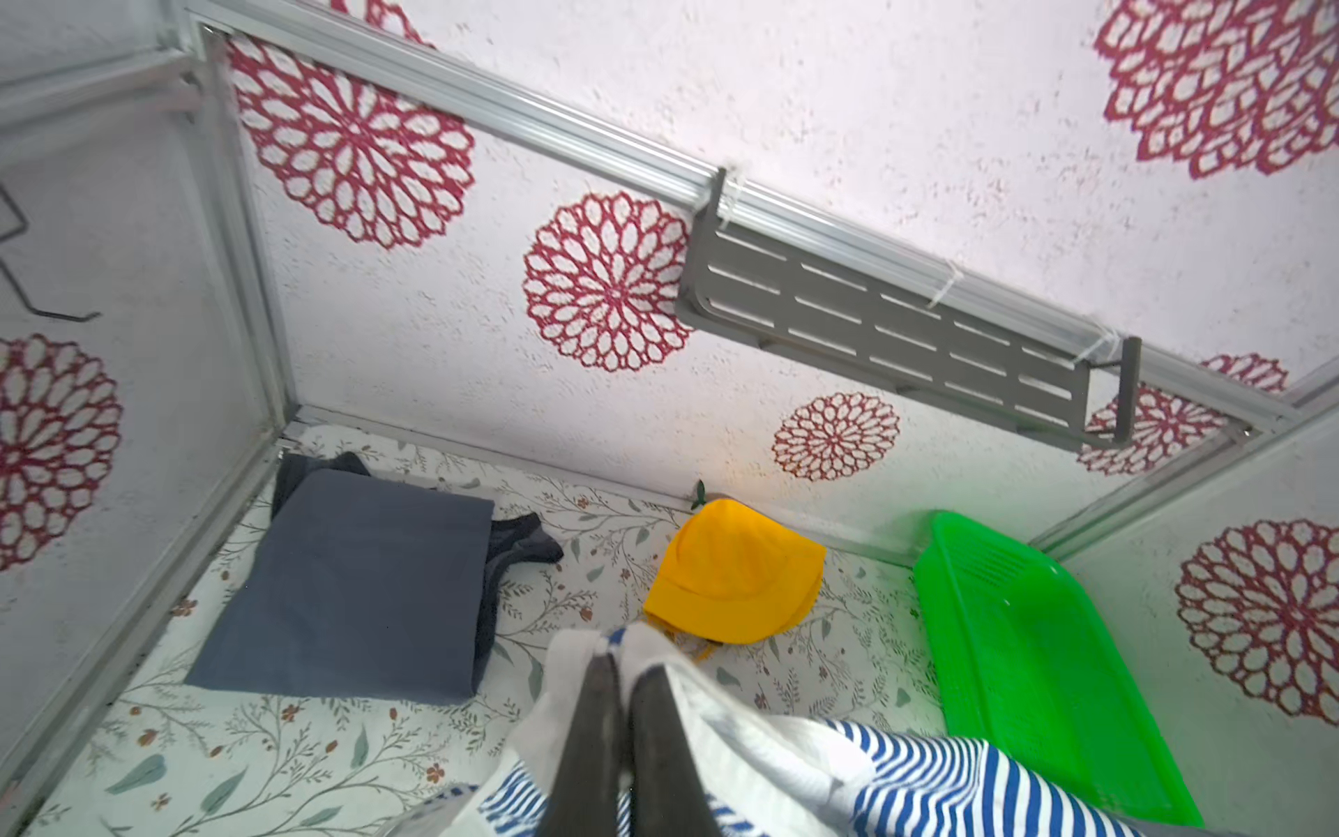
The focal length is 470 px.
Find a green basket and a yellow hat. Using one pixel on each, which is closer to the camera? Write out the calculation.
Green basket: at (1051, 688), depth ≈ 68.9 cm
Yellow hat: at (730, 573), depth ≈ 62.1 cm
Depths: 62.1 < 68.9
Answer: yellow hat
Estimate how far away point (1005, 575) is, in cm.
75.3
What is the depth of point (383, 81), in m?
0.394
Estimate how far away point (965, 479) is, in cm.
66.6
